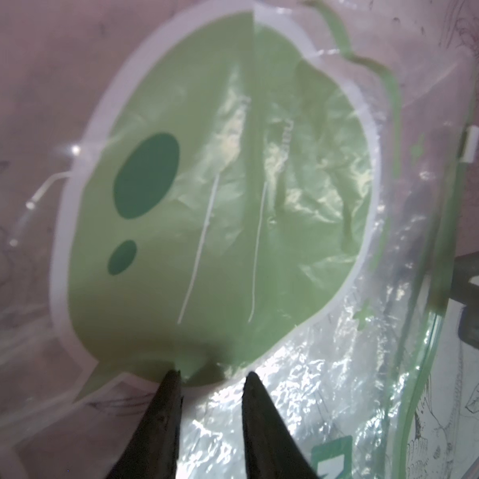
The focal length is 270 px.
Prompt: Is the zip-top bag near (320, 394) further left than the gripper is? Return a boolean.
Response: False

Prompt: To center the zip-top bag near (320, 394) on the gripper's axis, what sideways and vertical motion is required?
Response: 0.052 m right, 0.036 m down.

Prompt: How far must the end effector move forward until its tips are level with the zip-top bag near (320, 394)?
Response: Roughly 0.021 m.

